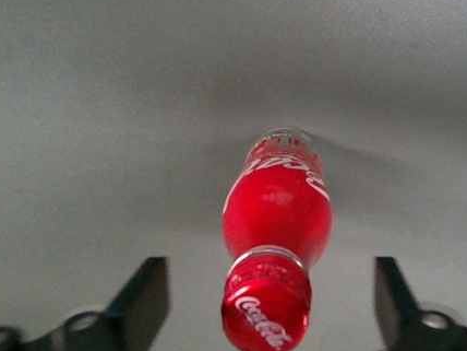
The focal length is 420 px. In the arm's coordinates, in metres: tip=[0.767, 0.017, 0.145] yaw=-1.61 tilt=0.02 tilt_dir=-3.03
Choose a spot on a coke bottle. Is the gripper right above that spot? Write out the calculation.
Coke bottle: pixel (277, 203)
Spot straight below the gripper: (265, 271)
Error right in the picture ≈ 0.004 m
Error up in the picture ≈ 0.021 m
Picture right, in the arm's axes = (cos(yaw), sin(yaw)) = (cos(-1.61), sin(-1.61)) = (-0.039, -0.999)
Picture up, in the arm's axes = (-sin(yaw), cos(yaw)) = (0.999, -0.039)
Move = error right × picture right + error up × picture up = 0.004 × (-0.039, -0.999) + 0.021 × (0.999, -0.039) = (0.021, -0.005) m
New position = tip + move = (0.767, 0.017) + (0.021, -0.005) = (0.788, 0.012) m
Distance to move = √(0.021² + (-0.005)²) = 0.022 m
Lined up (within 0.02 m)? 0.022 ≥ 0.02, so no
